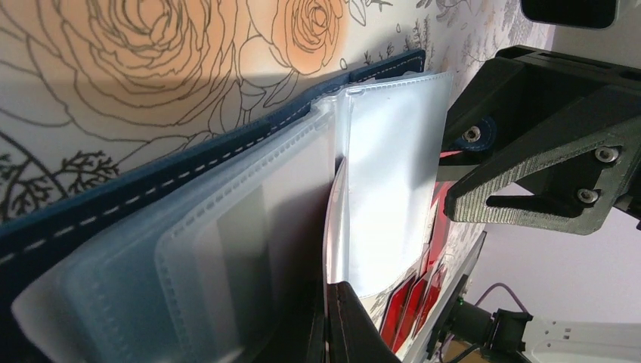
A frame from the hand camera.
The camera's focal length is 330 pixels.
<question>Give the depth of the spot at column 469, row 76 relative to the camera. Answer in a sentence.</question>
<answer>Seen from the camera, the spot at column 469, row 76 lies at a depth of 9.0 inches.</answer>
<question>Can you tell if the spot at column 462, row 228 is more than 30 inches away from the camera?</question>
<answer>no</answer>
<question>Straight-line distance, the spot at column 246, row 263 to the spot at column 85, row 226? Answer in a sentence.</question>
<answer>The real-world distance between the spot at column 246, row 263 and the spot at column 85, row 226 is approximately 1.4 inches.</answer>
